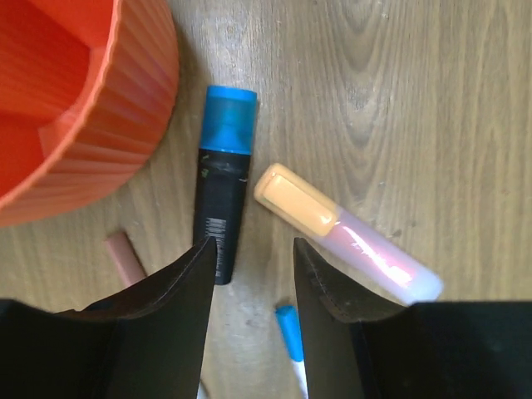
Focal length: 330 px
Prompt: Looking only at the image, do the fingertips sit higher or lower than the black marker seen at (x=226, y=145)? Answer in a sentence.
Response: The fingertips are lower in the image.

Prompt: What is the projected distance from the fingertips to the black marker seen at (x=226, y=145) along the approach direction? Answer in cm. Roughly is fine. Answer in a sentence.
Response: Projected onto the approach axis, the distance from the fingertips to the black marker seen at (x=226, y=145) comes to 5 cm.

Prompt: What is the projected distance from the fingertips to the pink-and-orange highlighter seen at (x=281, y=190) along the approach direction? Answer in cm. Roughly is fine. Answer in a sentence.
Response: Projected onto the approach axis, the distance from the fingertips to the pink-and-orange highlighter seen at (x=281, y=190) comes to 3 cm.

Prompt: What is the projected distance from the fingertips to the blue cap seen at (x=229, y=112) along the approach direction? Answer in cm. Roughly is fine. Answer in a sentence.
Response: Projected onto the approach axis, the distance from the fingertips to the blue cap seen at (x=229, y=112) comes to 6 cm.

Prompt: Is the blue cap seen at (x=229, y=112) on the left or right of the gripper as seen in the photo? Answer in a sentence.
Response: With the gripper as reference, the blue cap seen at (x=229, y=112) sits to the left.

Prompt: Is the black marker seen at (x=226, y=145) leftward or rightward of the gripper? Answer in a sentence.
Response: For alignment with the black marker seen at (x=226, y=145), the direction of travel is left.

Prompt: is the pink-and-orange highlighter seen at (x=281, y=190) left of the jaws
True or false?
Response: False

